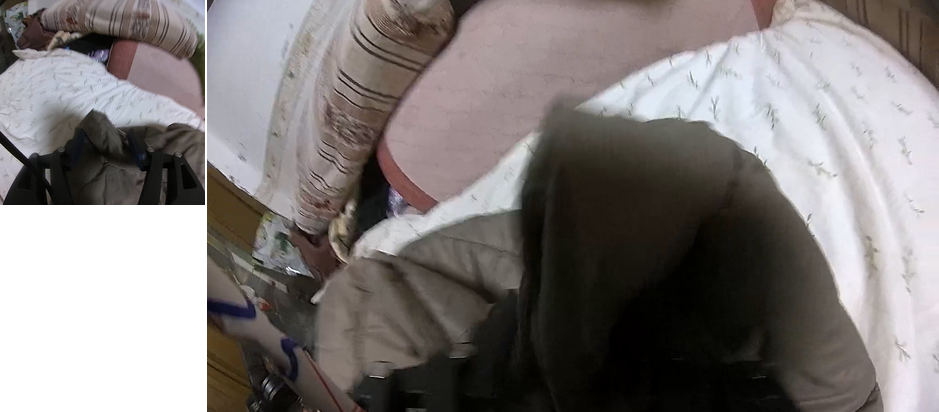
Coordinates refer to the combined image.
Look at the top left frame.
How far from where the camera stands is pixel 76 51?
1.372 feet

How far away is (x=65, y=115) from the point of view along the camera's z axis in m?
0.256

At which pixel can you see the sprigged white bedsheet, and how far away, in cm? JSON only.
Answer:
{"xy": [47, 88], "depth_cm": 29.7}

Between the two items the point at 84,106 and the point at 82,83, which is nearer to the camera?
the point at 84,106

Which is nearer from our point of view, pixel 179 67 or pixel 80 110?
pixel 80 110

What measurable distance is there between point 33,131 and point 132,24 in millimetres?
485

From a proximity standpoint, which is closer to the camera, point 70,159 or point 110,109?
point 70,159

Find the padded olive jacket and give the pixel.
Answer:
(184, 142)

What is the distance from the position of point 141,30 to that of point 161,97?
31.0 cm

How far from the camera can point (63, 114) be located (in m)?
0.256

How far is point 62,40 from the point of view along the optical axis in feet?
1.173

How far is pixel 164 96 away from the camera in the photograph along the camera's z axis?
1.301 ft

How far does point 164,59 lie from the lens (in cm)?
33.2

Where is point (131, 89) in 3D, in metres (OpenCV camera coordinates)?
(0.116, -0.055, 0.380)

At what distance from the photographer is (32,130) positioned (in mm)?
207

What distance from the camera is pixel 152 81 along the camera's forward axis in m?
0.380

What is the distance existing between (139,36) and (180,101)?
14.46 inches

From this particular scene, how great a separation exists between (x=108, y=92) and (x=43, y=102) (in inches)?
8.60

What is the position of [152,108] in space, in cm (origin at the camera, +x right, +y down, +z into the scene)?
(19.0, 2.4, 33.9)
